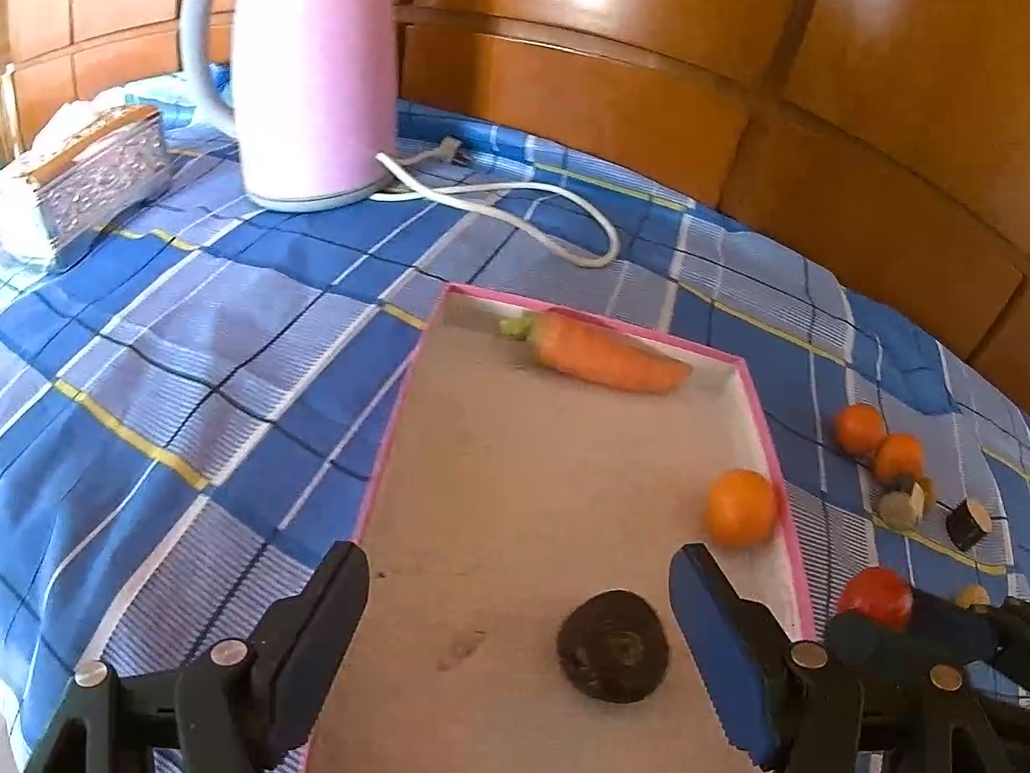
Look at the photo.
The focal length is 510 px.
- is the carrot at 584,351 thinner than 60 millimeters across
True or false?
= true
